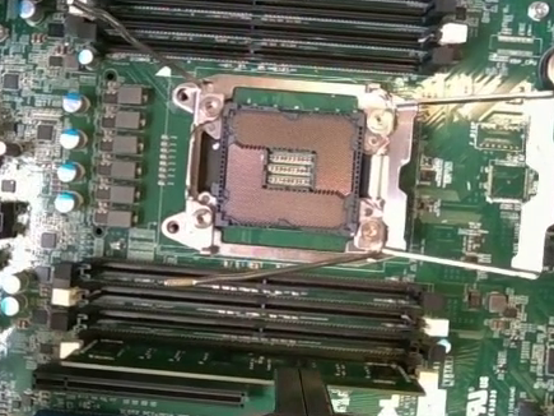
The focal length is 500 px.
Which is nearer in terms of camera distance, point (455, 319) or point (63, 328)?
point (63, 328)

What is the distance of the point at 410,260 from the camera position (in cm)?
21.6

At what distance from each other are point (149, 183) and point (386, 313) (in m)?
0.114

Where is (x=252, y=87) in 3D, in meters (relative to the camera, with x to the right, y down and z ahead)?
(-0.010, -0.051, 0.212)

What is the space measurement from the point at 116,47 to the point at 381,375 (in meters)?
0.171

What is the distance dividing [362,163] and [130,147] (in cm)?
9.7

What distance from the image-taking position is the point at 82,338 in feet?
0.675

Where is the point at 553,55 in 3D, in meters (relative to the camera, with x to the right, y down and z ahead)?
(0.114, -0.063, 0.207)

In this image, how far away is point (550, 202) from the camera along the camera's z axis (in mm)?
162

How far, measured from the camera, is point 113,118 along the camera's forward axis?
0.212 m

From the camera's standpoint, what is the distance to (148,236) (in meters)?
0.215

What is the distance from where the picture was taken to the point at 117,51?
209 mm

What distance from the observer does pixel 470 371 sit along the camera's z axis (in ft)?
0.716

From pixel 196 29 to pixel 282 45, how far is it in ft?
0.120

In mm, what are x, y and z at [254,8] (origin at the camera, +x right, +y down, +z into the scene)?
(-10, -84, 207)

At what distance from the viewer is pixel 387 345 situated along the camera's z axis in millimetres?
213

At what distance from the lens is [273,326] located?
0.213 m

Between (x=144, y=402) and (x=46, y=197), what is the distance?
0.324 feet

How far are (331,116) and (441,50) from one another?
5.0cm
